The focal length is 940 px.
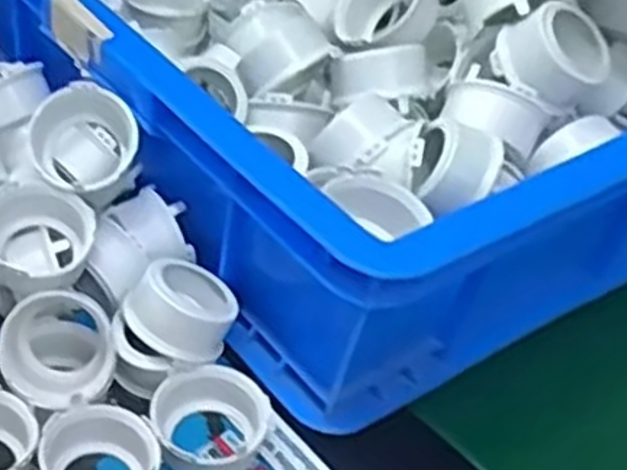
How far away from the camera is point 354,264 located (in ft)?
1.280

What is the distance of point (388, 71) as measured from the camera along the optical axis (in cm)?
51.8

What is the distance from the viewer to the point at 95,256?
1.525ft

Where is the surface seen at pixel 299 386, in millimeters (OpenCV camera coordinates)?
(-7, 74, 462)

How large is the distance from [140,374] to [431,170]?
167 millimetres

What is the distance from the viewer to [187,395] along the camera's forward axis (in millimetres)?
447

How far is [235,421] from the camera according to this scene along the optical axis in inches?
18.06

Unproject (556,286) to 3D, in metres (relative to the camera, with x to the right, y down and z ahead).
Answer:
(0.120, 0.028, 0.522)

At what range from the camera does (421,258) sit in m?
0.398

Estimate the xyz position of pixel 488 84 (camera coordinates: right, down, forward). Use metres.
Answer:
(0.082, -0.073, 0.508)

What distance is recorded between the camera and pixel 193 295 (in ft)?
1.487

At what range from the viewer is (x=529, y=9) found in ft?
1.668

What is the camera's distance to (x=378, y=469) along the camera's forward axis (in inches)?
17.80

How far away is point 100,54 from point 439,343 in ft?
0.728
